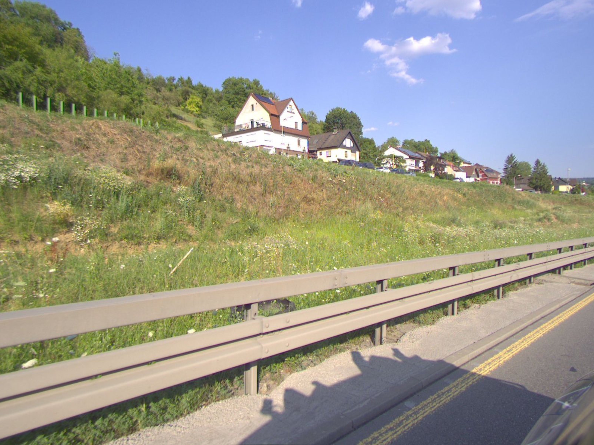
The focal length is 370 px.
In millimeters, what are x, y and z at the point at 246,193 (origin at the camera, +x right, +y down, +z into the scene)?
(-2418, -1331, 17431)

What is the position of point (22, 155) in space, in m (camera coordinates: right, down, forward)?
(-8.17, -1.92, 10.40)

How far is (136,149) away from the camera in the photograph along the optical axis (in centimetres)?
1507

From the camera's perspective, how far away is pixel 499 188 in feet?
226

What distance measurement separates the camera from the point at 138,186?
12861 millimetres

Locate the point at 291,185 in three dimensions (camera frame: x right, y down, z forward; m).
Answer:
(-0.30, -1.98, 20.86)

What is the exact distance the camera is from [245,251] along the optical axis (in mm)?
9901

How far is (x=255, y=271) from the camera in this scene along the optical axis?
8.21 m

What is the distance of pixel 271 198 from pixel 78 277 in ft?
41.9

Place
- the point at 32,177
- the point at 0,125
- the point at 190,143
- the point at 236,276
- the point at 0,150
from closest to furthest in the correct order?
the point at 236,276, the point at 32,177, the point at 0,150, the point at 0,125, the point at 190,143

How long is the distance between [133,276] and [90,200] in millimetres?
6452

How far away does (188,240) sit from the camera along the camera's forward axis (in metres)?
11.6

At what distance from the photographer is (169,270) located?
753cm

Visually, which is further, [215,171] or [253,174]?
[253,174]

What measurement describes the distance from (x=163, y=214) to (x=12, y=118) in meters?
7.44

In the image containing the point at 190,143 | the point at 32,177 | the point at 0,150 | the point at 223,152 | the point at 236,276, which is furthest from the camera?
the point at 223,152

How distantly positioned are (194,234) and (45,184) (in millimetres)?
4439

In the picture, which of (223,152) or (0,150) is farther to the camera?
(223,152)

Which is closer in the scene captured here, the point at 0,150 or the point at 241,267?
the point at 241,267

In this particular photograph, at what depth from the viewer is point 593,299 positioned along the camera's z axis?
7.33 metres

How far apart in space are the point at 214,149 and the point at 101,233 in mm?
11895

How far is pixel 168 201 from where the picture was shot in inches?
503

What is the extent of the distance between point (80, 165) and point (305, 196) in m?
12.1
